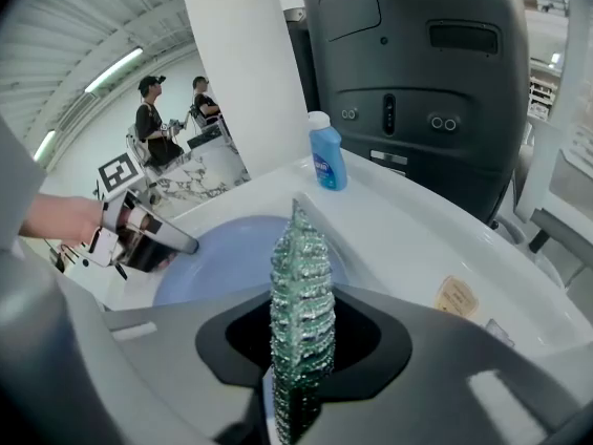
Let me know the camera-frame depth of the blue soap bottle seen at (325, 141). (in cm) Roughly 19.7 cm.
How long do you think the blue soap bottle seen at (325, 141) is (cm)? Best guess, 11.2 cm.
